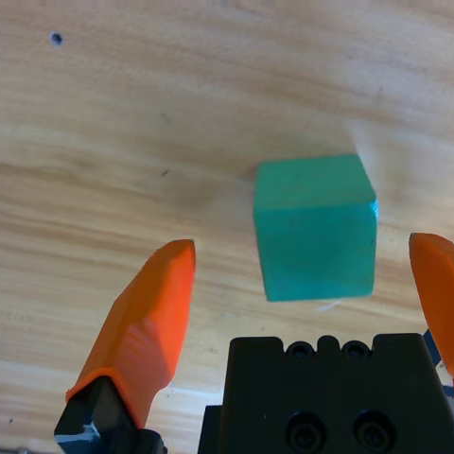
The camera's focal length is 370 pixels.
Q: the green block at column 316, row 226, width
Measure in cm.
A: 3.9
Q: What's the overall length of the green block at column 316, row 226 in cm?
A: 5.5
